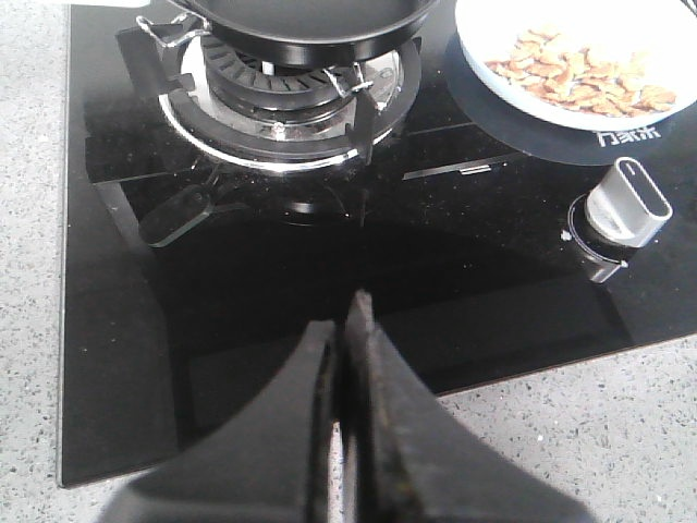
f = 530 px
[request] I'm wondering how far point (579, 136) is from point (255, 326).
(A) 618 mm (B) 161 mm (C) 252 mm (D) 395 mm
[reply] C
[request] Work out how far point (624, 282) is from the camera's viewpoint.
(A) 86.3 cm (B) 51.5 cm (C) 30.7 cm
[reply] C
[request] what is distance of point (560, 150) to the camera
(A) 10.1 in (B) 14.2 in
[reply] B
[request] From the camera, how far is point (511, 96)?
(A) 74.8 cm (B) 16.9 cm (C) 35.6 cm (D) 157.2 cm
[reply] C
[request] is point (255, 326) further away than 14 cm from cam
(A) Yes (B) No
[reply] A
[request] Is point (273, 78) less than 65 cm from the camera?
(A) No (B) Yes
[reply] B
